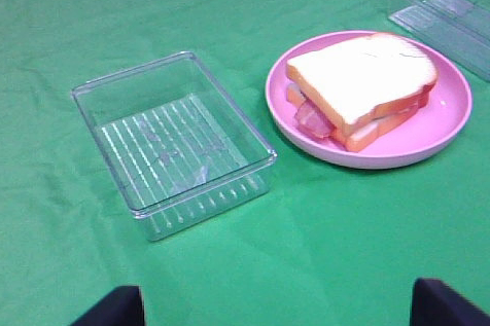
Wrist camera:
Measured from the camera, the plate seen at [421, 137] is 517 millimetres away.
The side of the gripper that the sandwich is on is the right.
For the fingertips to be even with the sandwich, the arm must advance 404 millimetres.
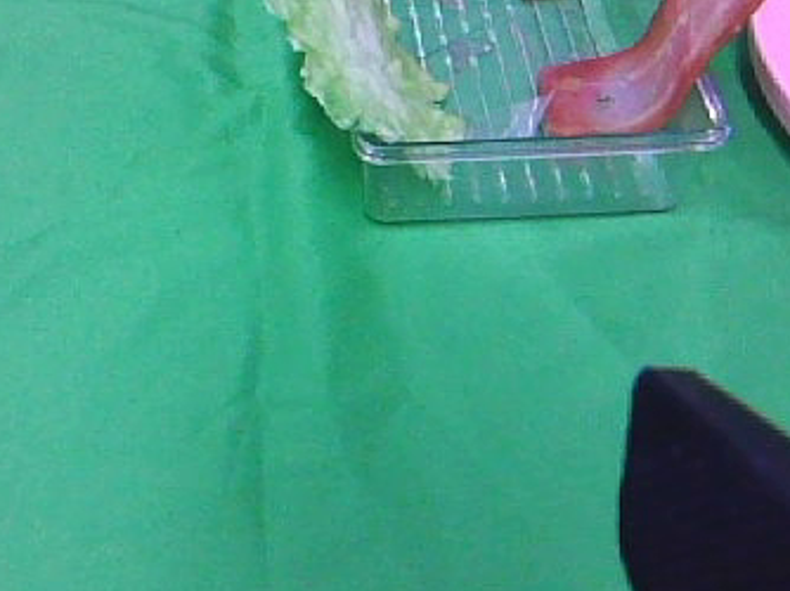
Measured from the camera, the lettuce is 424 millimetres away.
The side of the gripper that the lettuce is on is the right.
